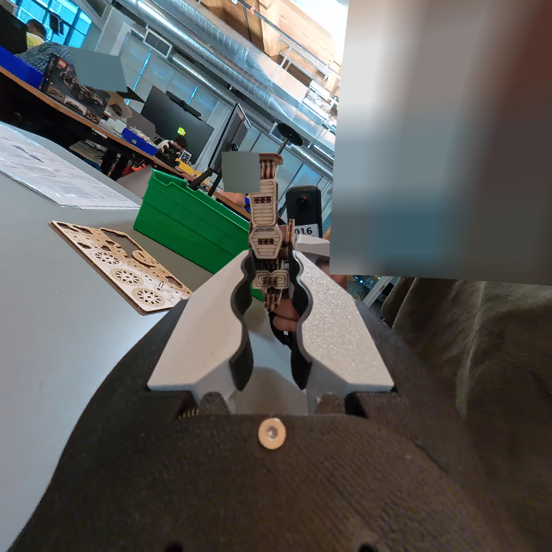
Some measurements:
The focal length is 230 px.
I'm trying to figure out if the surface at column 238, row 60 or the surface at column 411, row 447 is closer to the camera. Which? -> The surface at column 411, row 447
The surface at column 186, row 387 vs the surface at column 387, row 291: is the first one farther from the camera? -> No
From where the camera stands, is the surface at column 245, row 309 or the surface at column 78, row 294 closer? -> The surface at column 245, row 309
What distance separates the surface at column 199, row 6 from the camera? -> About 370.1 cm
